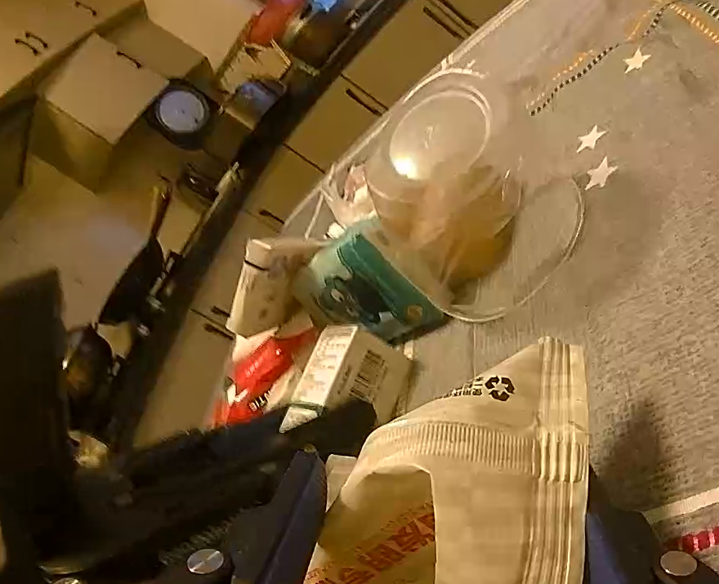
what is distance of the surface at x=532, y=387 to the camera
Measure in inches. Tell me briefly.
It's roughly 4.3 inches from the lens.
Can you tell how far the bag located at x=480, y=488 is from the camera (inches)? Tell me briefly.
It's about 3.7 inches away.
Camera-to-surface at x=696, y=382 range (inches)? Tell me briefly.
Looks like 4.1 inches.
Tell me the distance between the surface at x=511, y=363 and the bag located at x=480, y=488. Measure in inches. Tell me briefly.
Looks like 1.3 inches.
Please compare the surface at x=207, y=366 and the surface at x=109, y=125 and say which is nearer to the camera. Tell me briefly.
The surface at x=207, y=366 sits closer.
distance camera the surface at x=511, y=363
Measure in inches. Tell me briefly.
4.5 inches.
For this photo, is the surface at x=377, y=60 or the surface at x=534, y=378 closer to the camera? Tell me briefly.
The surface at x=534, y=378 is nearer.
